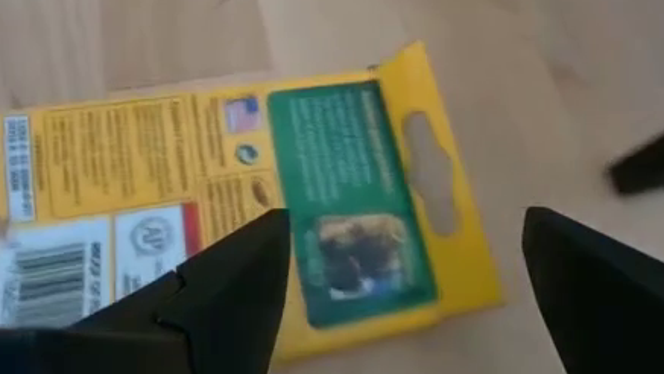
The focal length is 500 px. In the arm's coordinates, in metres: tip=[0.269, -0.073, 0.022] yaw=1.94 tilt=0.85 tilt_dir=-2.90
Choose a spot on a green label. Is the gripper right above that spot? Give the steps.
Green label: at (360, 253)
Spot straight below the gripper: (388, 255)
Error right in the picture ≈ -0.008 m
Error up in the picture ≈ 0.000 m
Picture right, in the arm's axes = (cos(yaw), sin(yaw)) = (cos(1.94), sin(1.94)) = (-0.361, 0.933)
Picture up, in the arm's axes = (-sin(yaw), cos(yaw)) = (-0.933, -0.361)
Move = error right × picture right + error up × picture up = -0.008 × (-0.361, 0.933) + 0.000 × (-0.933, -0.361) = (0.003, -0.007) m
Goal = tip + move = (0.269, -0.073) + (0.003, -0.007) = (0.272, -0.080) m
Distance to move = √(0.003² + (-0.007)²) = 0.008 m
Lined up (within 0.02 m)? 0.008 < 0.02, so yes
